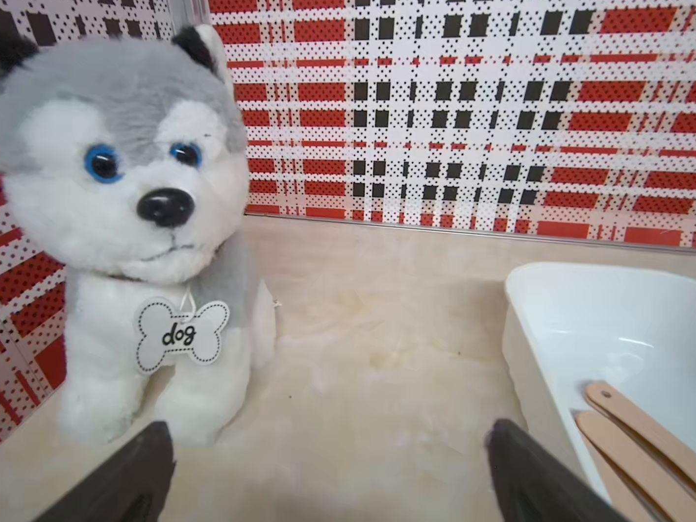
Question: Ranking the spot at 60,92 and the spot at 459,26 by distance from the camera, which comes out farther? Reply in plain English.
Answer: The more distant is the spot at 459,26.

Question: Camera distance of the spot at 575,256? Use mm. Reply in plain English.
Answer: Looks like 428 millimetres.

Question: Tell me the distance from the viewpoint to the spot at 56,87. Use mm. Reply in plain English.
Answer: The depth is 124 millimetres.

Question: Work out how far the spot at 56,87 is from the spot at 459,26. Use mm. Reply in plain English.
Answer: Roughly 427 millimetres.

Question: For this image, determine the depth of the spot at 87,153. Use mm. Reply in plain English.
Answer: That's 131 millimetres.

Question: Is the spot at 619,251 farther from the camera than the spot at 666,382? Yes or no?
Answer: yes

